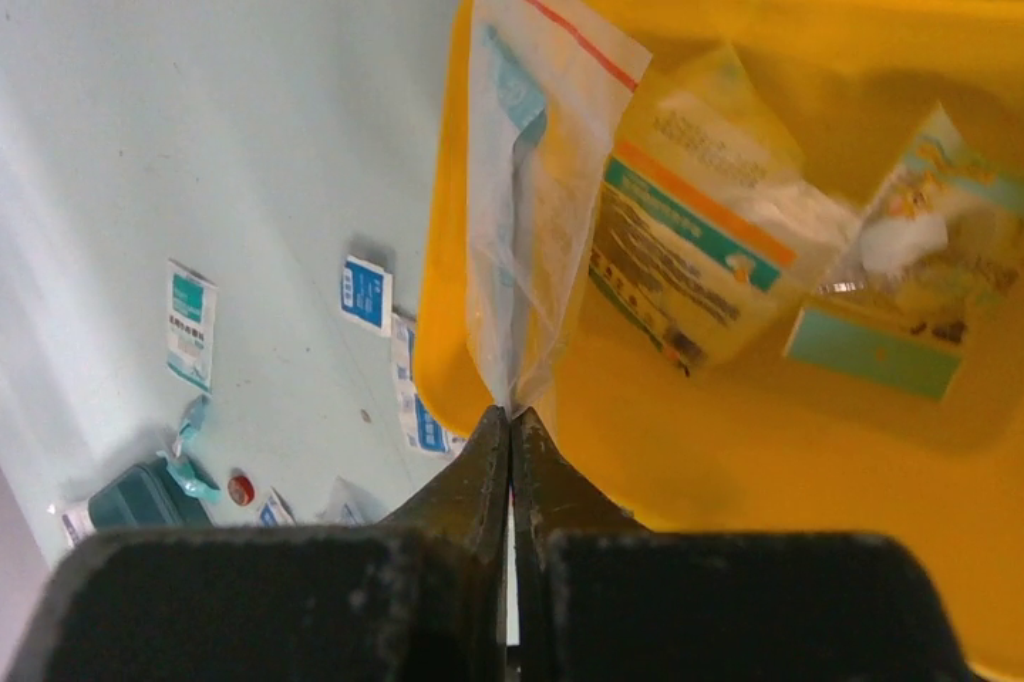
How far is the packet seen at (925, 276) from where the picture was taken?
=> 0.216 m
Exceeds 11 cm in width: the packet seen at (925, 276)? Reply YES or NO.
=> NO
